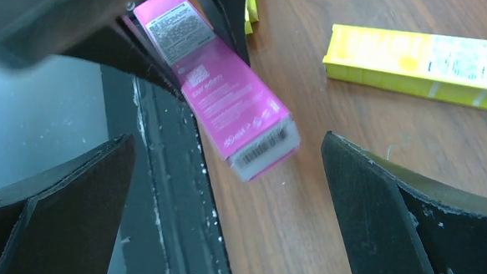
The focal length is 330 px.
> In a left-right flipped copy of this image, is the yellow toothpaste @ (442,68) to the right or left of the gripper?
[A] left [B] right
A
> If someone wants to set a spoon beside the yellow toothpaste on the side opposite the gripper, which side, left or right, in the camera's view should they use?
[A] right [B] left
A
